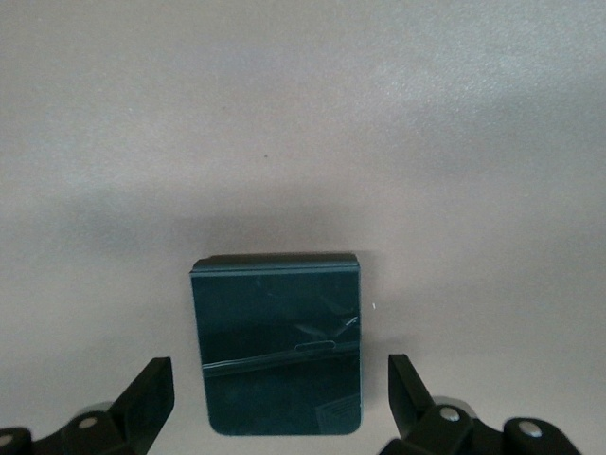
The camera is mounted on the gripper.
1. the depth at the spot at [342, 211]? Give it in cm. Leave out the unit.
16.1
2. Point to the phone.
[276, 344]
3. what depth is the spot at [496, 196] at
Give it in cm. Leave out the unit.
15.6
